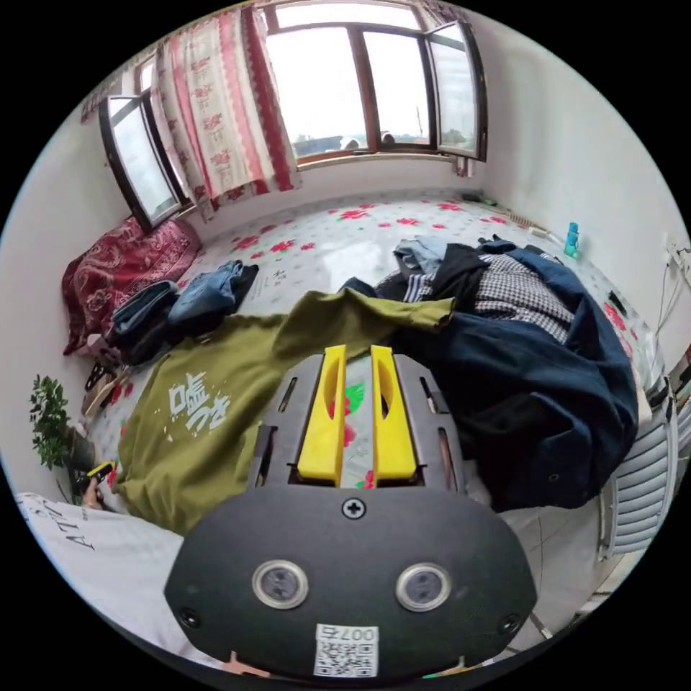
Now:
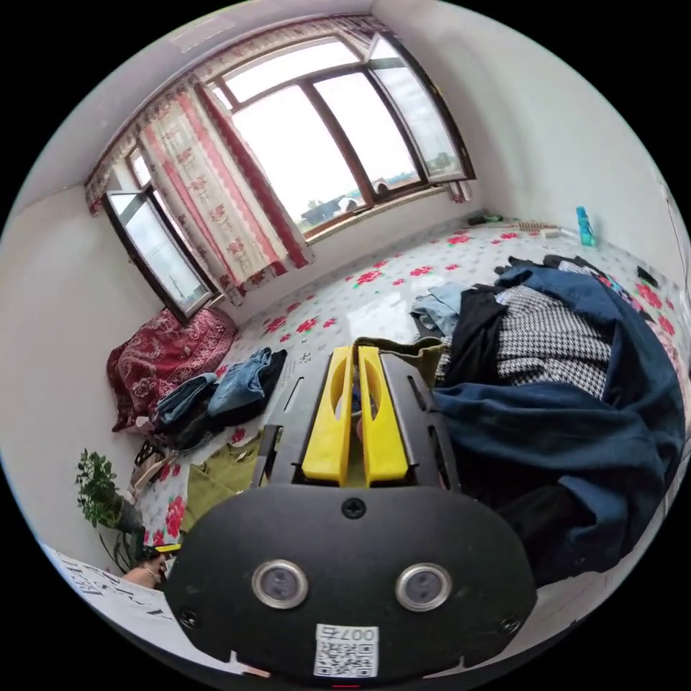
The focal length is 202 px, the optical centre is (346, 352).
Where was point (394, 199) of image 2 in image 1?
[398, 152]
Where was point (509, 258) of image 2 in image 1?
[493, 236]
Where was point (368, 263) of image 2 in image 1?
[354, 202]
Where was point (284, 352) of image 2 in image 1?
[256, 267]
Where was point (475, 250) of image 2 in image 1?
[463, 220]
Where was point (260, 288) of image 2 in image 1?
[236, 205]
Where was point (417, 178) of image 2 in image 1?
[426, 142]
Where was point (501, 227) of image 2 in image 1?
[493, 210]
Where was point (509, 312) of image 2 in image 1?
[490, 268]
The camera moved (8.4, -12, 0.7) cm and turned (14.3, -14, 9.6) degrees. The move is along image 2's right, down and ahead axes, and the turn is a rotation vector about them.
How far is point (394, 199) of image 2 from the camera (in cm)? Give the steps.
Same point in image 1: (398, 152)
Lens distortion: too large to triangulate
Estimated depth ~ 160.9 cm
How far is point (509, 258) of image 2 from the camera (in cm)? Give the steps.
Same point in image 1: (493, 236)
Lens distortion: too large to triangulate
Estimated depth ~ 88.9 cm
